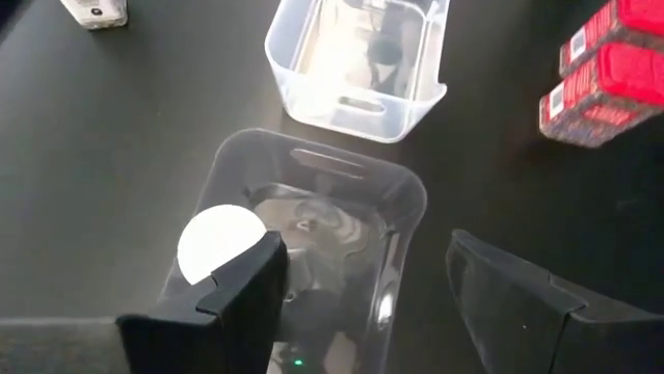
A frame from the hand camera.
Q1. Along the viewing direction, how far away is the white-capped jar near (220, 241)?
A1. 17 centimeters

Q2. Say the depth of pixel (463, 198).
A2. 32 centimeters

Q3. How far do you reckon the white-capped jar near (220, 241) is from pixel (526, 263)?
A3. 14 centimeters

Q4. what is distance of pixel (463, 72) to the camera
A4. 37 centimeters

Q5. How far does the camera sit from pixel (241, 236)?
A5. 18 centimeters

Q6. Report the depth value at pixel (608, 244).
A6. 32 centimeters

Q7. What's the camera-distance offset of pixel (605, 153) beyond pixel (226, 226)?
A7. 18 centimeters

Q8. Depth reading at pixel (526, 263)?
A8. 8 centimeters

